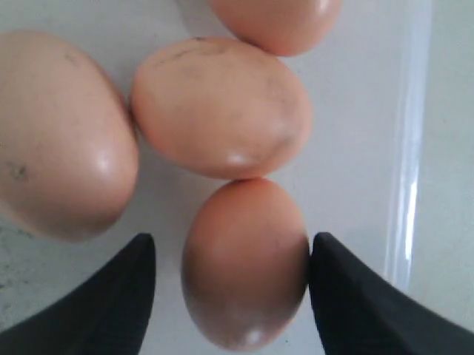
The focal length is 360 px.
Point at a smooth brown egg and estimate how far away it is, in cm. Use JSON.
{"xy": [219, 106], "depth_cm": 9.3}
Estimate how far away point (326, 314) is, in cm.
10.3
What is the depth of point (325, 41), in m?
0.15
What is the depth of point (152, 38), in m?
0.13
